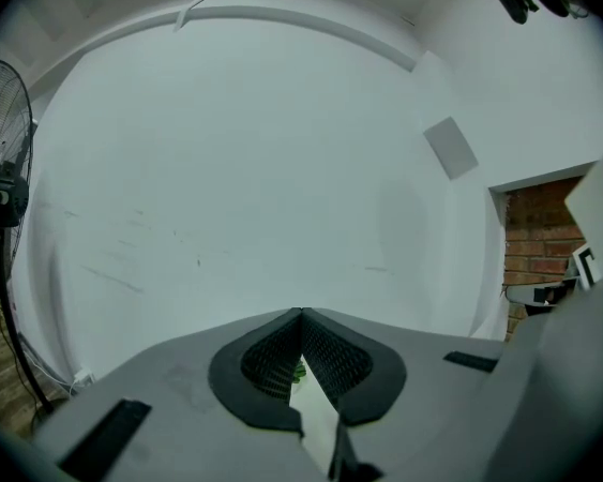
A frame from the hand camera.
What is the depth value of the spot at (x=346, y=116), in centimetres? 42 centimetres.
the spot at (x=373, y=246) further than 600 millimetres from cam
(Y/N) N.
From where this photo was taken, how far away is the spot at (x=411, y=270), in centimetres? 47 centimetres.
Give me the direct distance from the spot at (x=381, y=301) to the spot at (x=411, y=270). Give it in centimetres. 15 centimetres.
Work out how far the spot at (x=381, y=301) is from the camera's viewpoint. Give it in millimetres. 440 millimetres.
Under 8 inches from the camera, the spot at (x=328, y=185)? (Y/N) N.
